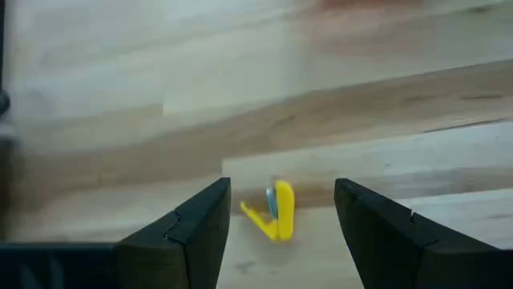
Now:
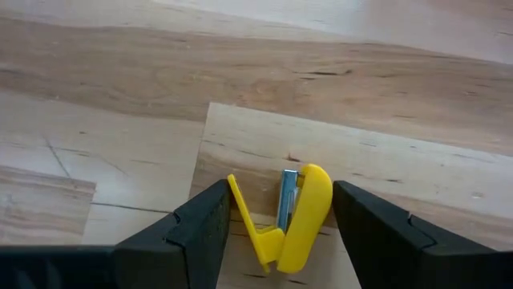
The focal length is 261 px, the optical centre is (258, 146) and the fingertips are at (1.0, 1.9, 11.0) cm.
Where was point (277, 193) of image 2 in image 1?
[267, 201]
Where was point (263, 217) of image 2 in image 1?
[266, 216]
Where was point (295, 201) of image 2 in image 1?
[276, 203]
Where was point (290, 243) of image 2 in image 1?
[281, 225]
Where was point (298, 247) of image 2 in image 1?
[286, 226]
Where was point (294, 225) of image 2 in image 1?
[280, 216]
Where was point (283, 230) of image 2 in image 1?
[276, 220]
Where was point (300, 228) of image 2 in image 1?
[285, 215]
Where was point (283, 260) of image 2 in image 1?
[281, 233]
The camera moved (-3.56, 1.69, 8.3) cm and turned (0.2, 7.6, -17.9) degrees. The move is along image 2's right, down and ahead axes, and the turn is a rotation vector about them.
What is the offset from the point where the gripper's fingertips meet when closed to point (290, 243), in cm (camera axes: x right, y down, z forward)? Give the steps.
Match in image 1: (281, 225)
Lens distortion: small
Corrected for the turn = (281, 225) rotated by (-0.2, -7.6, 17.9) degrees = (221, 224)
Parallax in x = 221 - 290 = -69 px
Pixels from centre = 221 - 258 = -37 px
Depth = (focal length * move right - pixels from centre * move ahead) / parallax = (261 * (-3.56) - (-37) * 8.3) / (-69) = (-929.16 - (-307.1)) / (-69) = -622.06 / (-69) = 9.0 cm
Right of the camera = (x - centre x) * depth / focal length = (290 - 258) * 9.0 / 261 = 1.1 cm
Down from the camera = (y - centre y) * depth / focal length = (243 - 146) * 9.0 / 261 = 3.3 cm
Offset = (right, down, depth) - fingertips = (1.1, 3.3, 9.0) - (1.0, 1.9, 11.0) = (0.1, 1.4, -2.0) cm
Is that point where the fingertips would close? yes
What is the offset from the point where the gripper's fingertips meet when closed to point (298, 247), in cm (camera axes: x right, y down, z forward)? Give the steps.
Match in image 1: (286, 226)
Lens distortion: small
Corrected for the turn = (286, 226) rotated by (-0.2, -7.6, 17.9) degrees = (226, 226)
Parallax in x = 226 - 298 = -72 px
Pixels from centre = 226 - 258 = -32 px
Depth = (focal length * move right - pixels from centre * move ahead) / parallax = (261 * (-3.56) - (-32) * 8.3) / (-72) = (-929.16 - (-265.6)) / (-72) = -663.56 / (-72) = 9.2 cm
Right of the camera = (x - centre x) * depth / focal length = (298 - 258) * 9.2 / 261 = 1.4 cm
Down from the camera = (y - centre y) * depth / focal length = (247 - 146) * 9.2 / 261 = 3.6 cm
Offset = (right, down, depth) - fingertips = (1.4, 3.6, 9.2) - (1.0, 1.9, 11.0) = (0.4, 1.7, -1.8) cm
Is that point where the fingertips would close? yes
